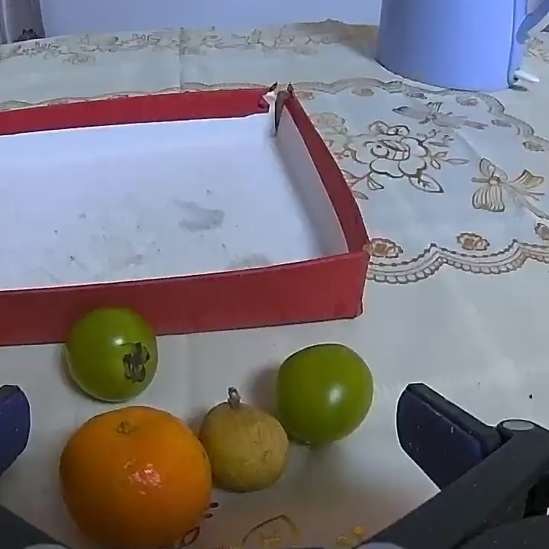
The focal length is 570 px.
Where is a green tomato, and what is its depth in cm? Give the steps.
Position in the image: (111, 343)
Endpoints: (64, 355), (157, 355)
Apparent size = 157 - 64 = 93 px
True size ≈ 3.4 cm
Distance = focal length * true size / apparent size = 570 * 3.4 / 93 = 20.8 cm
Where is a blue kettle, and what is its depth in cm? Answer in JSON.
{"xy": [458, 23], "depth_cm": 46.7}
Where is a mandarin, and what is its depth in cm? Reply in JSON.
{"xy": [132, 467], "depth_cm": 14.3}
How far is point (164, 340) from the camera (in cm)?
23.3
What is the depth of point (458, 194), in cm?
32.7
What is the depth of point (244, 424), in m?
0.17
